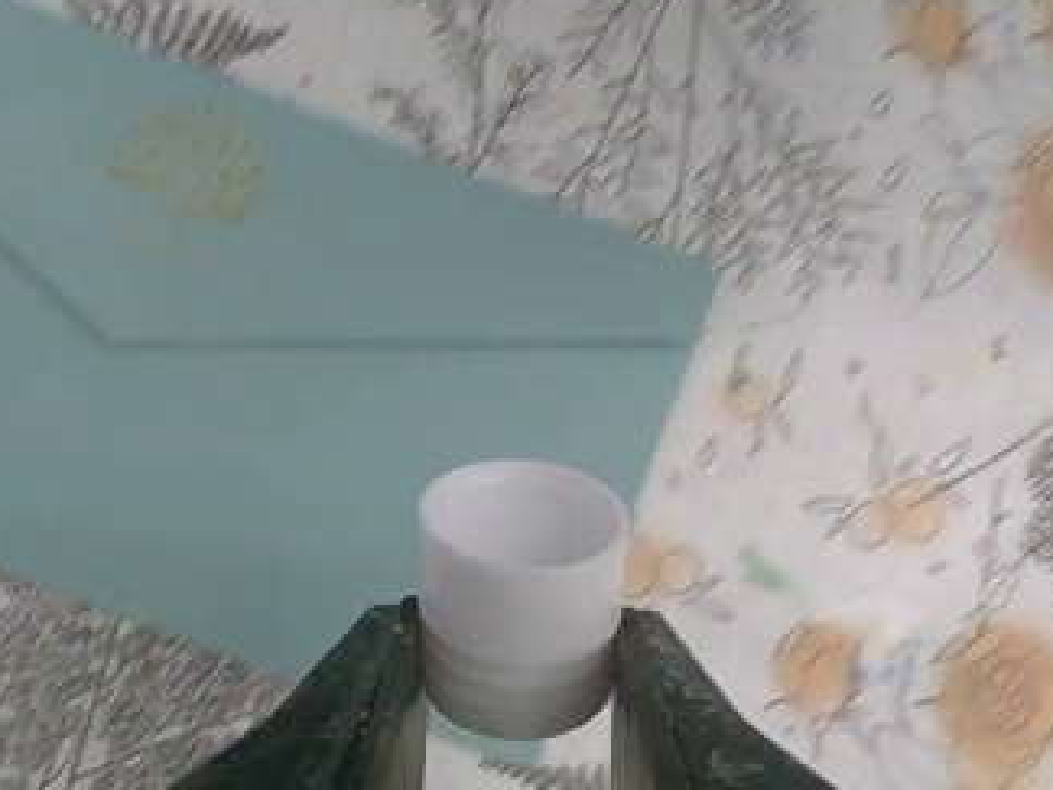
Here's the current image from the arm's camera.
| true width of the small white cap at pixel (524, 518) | 19 millimeters |
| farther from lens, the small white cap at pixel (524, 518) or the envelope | the envelope |
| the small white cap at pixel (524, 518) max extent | 27 millimeters |
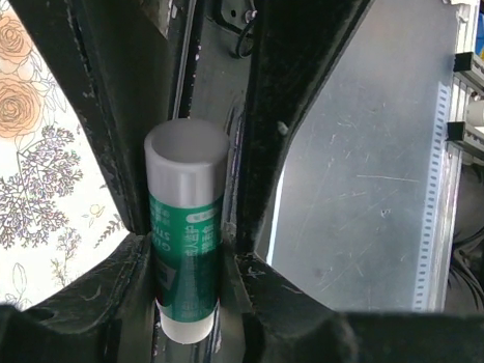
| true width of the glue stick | 17 millimeters |
